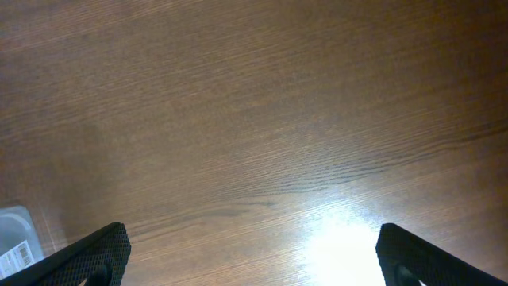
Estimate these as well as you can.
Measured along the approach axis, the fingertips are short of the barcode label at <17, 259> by 14.0 centimetres.
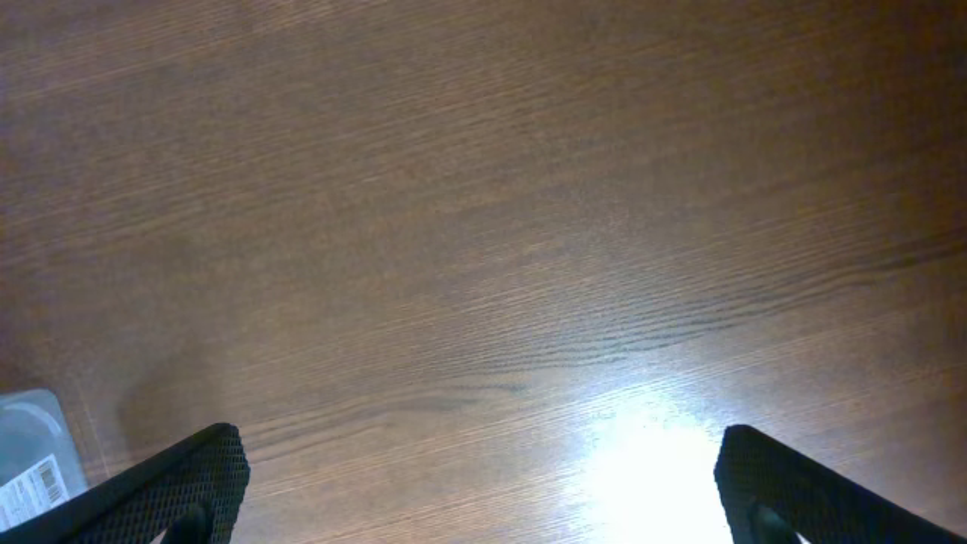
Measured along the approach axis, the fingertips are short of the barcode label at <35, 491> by 14.1 centimetres.
